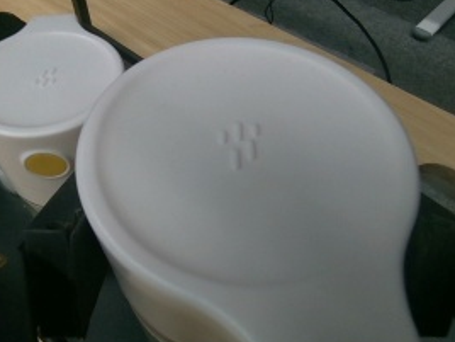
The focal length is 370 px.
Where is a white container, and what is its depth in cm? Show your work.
Position in the image: (248, 179)
Edge pixels: (82, 199), (416, 199)
Size in the image = 416 - 82 = 334 px
Physical size ≈ 6.3 cm
Depth = focal length * physical size / size in the image = 370 * 6.3 / 334 = 7.0 cm
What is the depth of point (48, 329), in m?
0.07
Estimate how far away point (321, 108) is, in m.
0.08
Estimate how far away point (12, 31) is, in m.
0.19
